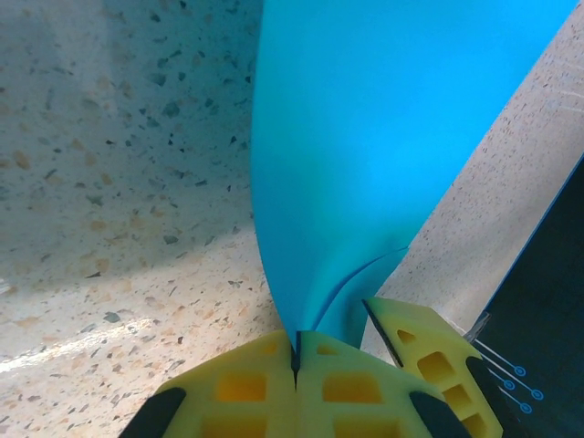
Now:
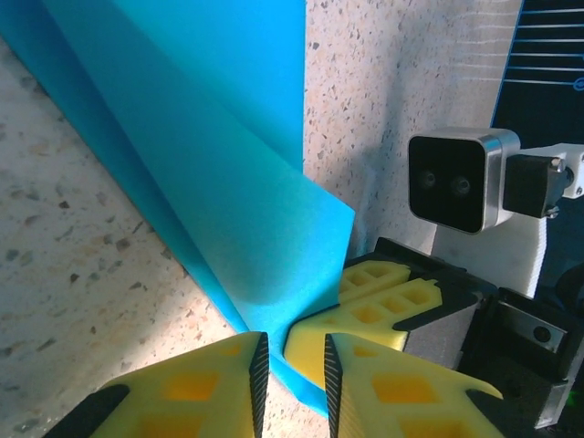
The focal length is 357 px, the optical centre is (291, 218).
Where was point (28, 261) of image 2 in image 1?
[215, 112]
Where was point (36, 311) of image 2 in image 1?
[205, 154]
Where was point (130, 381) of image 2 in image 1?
on the gripper
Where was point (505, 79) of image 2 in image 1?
out of view
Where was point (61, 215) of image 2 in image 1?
[243, 86]
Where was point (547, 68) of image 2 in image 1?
out of view
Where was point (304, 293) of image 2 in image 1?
moved
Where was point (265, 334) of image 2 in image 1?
on the gripper
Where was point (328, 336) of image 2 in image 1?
on the gripper
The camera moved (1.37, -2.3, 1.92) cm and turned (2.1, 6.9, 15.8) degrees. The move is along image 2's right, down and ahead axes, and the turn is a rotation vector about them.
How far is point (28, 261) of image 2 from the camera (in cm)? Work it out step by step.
In image 1: (215, 112)
Lens distortion: small
Corrected for the turn = (215, 112) rotated by (-2.1, -6.9, -15.8) degrees = (145, 153)
Disparity in x = 145 - 28 = 117 px
Pixels from centre = 145 - 291 = -146 px
Depth = (focal length * move right - pixels from centre * move ahead) / disparity = (357 * 1.37 - (-146) * 1.92) / 117 = (489.09 - (-280.32)) / 117 = 769.41 / 117 = 6.6 cm
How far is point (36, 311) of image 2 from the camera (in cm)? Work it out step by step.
In image 1: (205, 154)
Lens distortion: small
Corrected for the turn = (205, 154) rotated by (-2.1, -6.9, -15.8) degrees = (146, 198)
Disparity in y = 198 - 311 = -113 px
Pixels from centre = 198 - 218 = -20 px
Depth = (focal length * move down - pixels from centre * move ahead) / disparity = (357 * (-2.3) - (-20) * 1.92) / (-113) = (-821.1 - (-38.4)) / (-113) = -782.7 / (-113) = 6.9 cm
